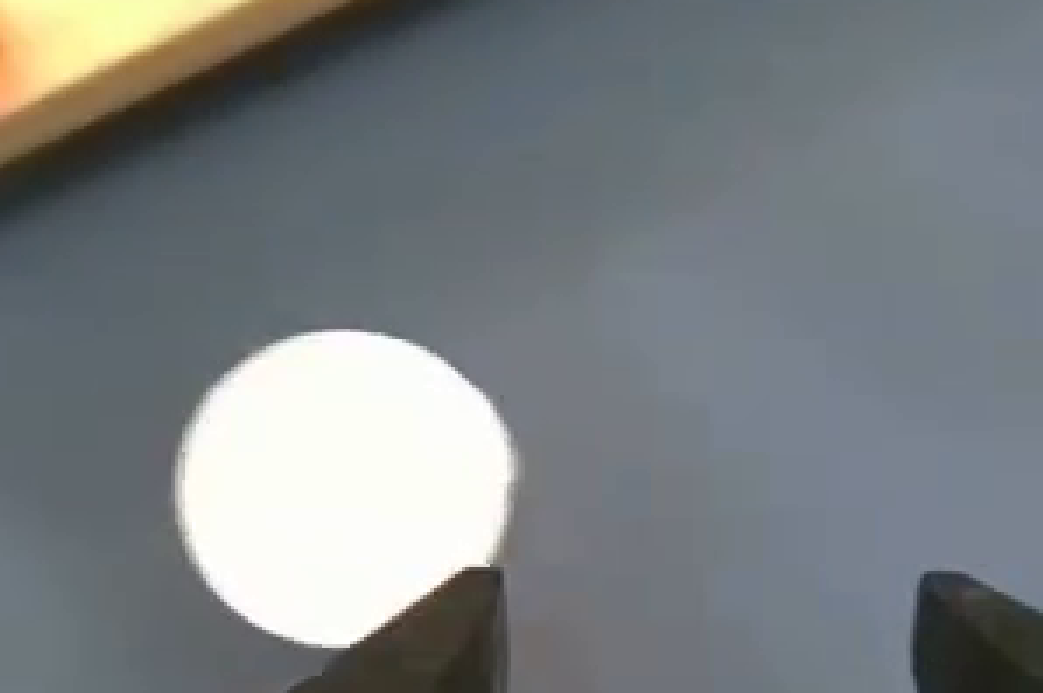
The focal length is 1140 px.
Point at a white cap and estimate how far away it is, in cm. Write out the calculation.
Position in the image: (348, 456)
Opposite edges: (197, 562), (481, 395)
Apparent span = sqrt((481 - 197)^2 + (562 - 395)^2) = 329 px
Real span: about 4.6 cm
Depth = focal length * real span / apparent span = 1140 * 4.6 / 329 = 15.9 cm
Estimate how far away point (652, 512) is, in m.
0.229
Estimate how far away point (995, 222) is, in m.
0.252
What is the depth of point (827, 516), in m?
0.233
